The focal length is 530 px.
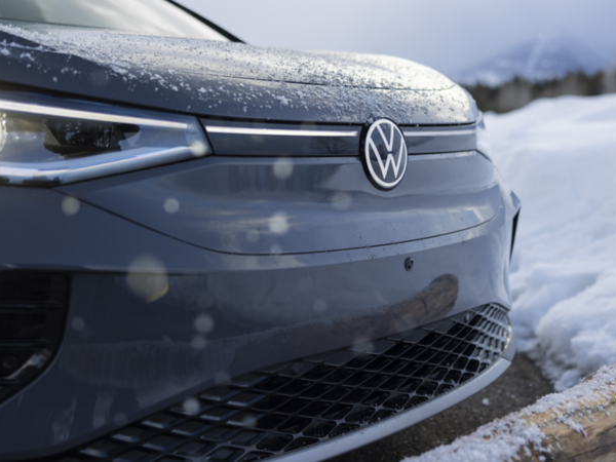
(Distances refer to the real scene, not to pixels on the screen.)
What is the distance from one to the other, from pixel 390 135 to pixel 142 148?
0.61 metres

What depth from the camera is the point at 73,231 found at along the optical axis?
36.4 inches

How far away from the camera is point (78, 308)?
3.05 ft

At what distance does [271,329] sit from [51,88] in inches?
24.4

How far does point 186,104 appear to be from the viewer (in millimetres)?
1070

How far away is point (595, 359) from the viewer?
220 cm

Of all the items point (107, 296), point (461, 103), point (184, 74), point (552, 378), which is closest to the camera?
point (107, 296)

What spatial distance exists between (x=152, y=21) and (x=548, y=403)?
76.7 inches

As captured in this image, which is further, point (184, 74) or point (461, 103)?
point (461, 103)

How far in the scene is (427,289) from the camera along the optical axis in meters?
1.36

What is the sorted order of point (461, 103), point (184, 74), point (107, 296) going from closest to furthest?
point (107, 296) < point (184, 74) < point (461, 103)

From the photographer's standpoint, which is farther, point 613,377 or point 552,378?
point 552,378

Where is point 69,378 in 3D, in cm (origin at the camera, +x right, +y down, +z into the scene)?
(-42, 26, 93)

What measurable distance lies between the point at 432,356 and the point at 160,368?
727 mm

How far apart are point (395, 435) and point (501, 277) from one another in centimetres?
66

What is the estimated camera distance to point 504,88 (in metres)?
17.5

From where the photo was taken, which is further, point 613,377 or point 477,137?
point 477,137

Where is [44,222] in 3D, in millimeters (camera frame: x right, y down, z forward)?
(-455, -15, 911)

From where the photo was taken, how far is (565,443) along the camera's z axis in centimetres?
103

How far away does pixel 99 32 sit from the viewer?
1437 mm

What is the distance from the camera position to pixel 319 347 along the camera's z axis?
1158mm

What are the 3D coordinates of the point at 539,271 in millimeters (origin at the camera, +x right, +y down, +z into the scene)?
(1308, 229, 3061)

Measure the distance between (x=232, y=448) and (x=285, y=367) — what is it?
0.63 feet
